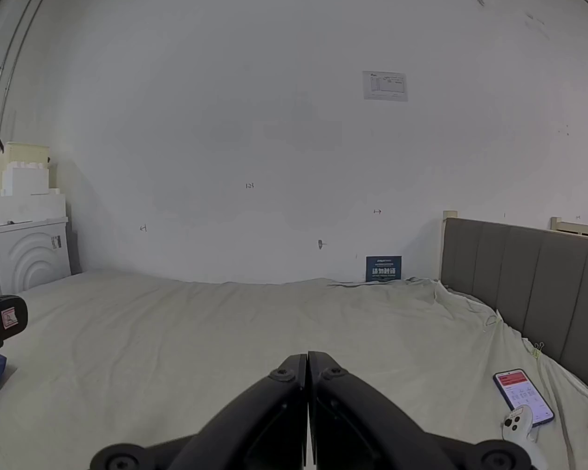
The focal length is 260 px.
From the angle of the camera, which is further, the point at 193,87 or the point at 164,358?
the point at 193,87

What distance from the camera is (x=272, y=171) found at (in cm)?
123.8

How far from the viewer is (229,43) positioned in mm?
1186

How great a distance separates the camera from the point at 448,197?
3.780 feet

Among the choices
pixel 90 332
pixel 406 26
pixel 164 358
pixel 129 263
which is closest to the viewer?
pixel 164 358

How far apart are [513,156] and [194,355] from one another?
1.691 metres

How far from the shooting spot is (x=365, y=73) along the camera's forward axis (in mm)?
1133

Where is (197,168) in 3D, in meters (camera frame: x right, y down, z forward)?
(-0.494, -0.337, 1.279)

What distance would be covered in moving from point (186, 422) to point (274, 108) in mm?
1267

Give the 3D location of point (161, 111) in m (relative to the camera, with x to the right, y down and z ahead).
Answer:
(-0.748, -0.686, 1.269)

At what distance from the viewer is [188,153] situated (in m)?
1.276

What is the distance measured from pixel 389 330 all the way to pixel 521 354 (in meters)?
0.360

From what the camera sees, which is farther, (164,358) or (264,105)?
(264,105)

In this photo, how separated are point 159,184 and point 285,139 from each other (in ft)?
2.362

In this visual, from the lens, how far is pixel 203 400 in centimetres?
42.8

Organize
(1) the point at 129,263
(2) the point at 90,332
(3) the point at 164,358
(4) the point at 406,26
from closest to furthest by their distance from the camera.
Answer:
1. (3) the point at 164,358
2. (2) the point at 90,332
3. (4) the point at 406,26
4. (1) the point at 129,263

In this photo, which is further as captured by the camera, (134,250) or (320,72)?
(134,250)

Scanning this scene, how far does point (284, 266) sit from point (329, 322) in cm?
54.9

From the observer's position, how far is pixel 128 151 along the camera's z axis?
1.316 metres

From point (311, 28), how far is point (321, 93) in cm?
41.4

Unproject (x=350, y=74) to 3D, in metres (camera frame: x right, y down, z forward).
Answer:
(0.268, -0.798, 1.143)

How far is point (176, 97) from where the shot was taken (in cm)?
125.2

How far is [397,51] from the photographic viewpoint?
109.5 centimetres
